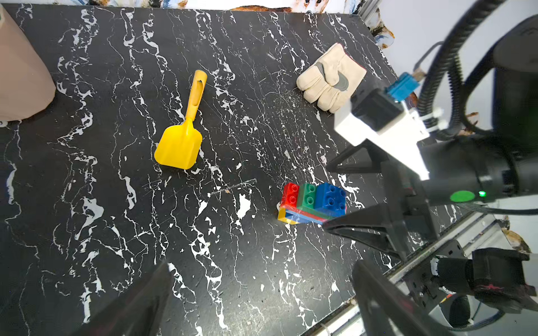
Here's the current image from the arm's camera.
<question>Sideways adjustment for the blue brick at (329, 203)?</question>
<answer>81 mm right</answer>
<question>left or right of the gripper, the yellow toy shovel at (178, 148)?</question>
<answer>left</answer>
<question>What is the depth gap between the gripper fingertips and the blue brick at (329, 203), along the approach direction only?</question>
<answer>about 121 mm</answer>
